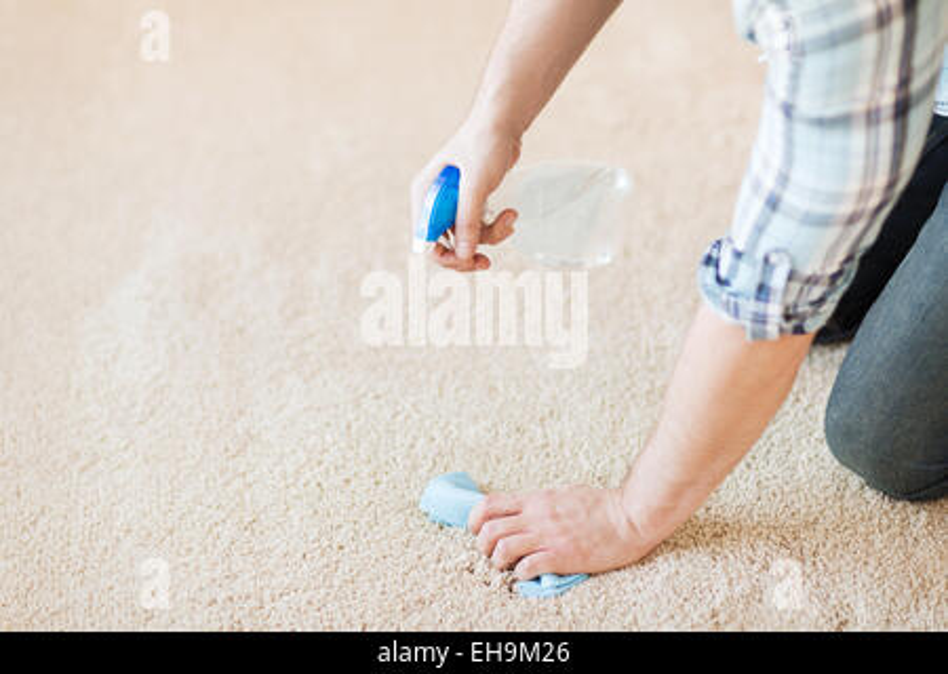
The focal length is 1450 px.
distance camera to the blue cleaning cloth: 1.46 m
the transparent plastic bottle z-depth: 1.65 m
depth reading for the blue spray nozzle: 1.35 m
the blue cleaning cloth located at (458,510) → the blue spray nozzle located at (439,207) length: 0.32 m
the spot at pixel (443,74) behind the spot at pixel (32,329) (depth): 0.41 m
